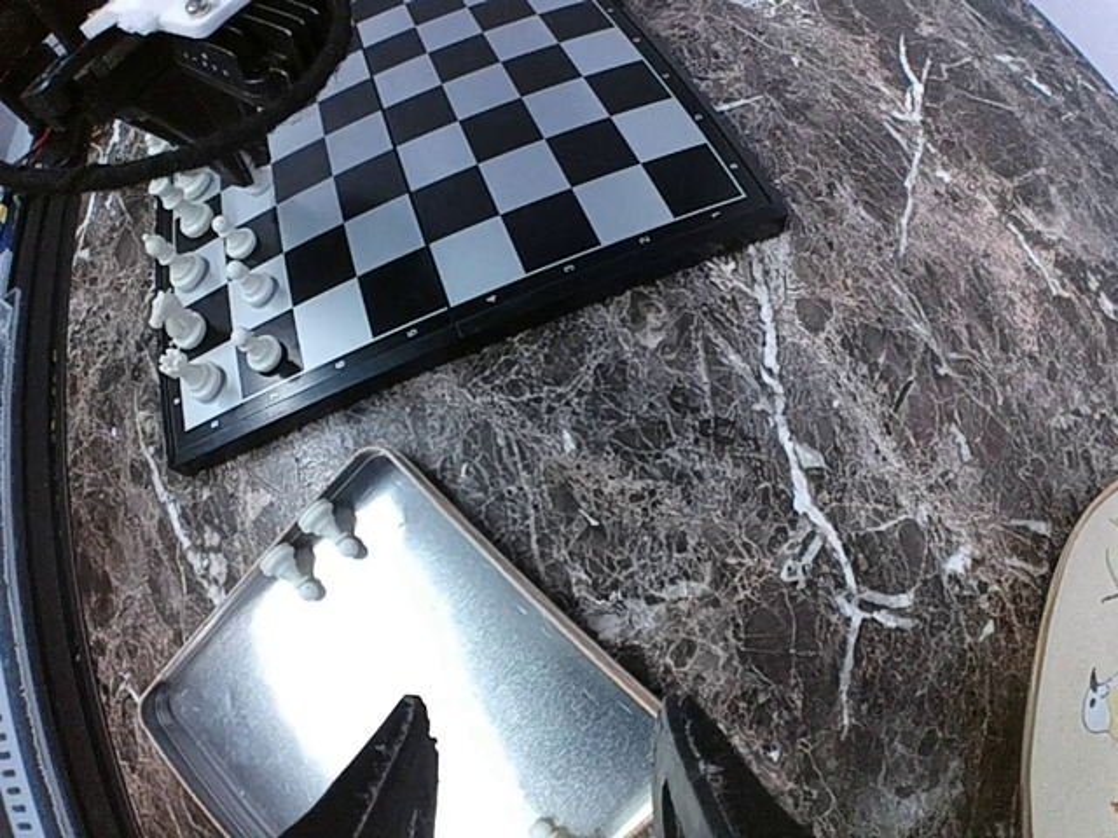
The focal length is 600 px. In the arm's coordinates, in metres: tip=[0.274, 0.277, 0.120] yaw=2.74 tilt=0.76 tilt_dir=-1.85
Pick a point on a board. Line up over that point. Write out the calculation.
Board: at (502, 164)
Going straight down, the gripper lands at: (582, 665)
Offset right in the image ≈ -0.028 m
Offset up in the image ≈ 0.200 m
Image right, in the arm's axes = (cos(yaw), sin(yaw)) = (cos(2.74), sin(2.74)) = (-0.920, 0.391)
Image up, in the arm's axes = (-sin(yaw), cos(yaw)) = (-0.391, -0.920)
Move = offset right × image right + offset up × image up = -0.028 × (-0.920, 0.391) + 0.200 × (-0.391, -0.920) = (-0.052, -0.195) m
New position = tip + move = (0.274, 0.277) + (-0.052, -0.195) = (0.222, 0.082) m
Distance to move = √((-0.052)² + (-0.195)²) = 0.202 m
Already lined up (within 0.02 m)? 0.202 ≥ 0.02, so no
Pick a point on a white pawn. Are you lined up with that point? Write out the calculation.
White pawn: at (317, 522)
Going straight down, the gripper lands at: (582, 665)
Offset right in the image ≈ -0.097 m
Offset up in the image ≈ 0.049 m
Image right, in the arm's axes = (cos(yaw), sin(yaw)) = (cos(2.74), sin(2.74)) = (-0.920, 0.391)
Image up, in the arm's axes = (-sin(yaw), cos(yaw)) = (-0.391, -0.920)
Move = offset right × image right + offset up × image up = -0.097 × (-0.920, 0.391) + 0.049 × (-0.391, -0.920) = (0.070, -0.083) m
New position = tip + move = (0.274, 0.277) + (0.070, -0.083) = (0.344, 0.194) m
Distance to move = √(0.070² + (-0.083)²) = 0.109 m
Lined up (within 0.02 m)? 0.109 ≥ 0.02, so no
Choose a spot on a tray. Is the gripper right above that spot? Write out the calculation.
Tray: at (273, 697)
Going straight down, the gripper lands at: (582, 665)
Offset right in the image ≈ -0.122 m
Offset up in the image ≈ -0.022 m
Image right, in the arm's axes = (cos(yaw), sin(yaw)) = (cos(2.74), sin(2.74)) = (-0.920, 0.391)
Image up, in the arm's axes = (-sin(yaw), cos(yaw)) = (-0.391, -0.920)
Move = offset right × image right + offset up × image up = -0.122 × (-0.920, 0.391) + (-0.022) × (-0.391, -0.920) = (0.121, -0.027) m
New position = tip + move = (0.274, 0.277) + (0.121, -0.027) = (0.395, 0.250) m
Distance to move = √(0.121² + (-0.027)²) = 0.124 m
Lined up (within 0.02 m)? 0.124 ≥ 0.02, so no
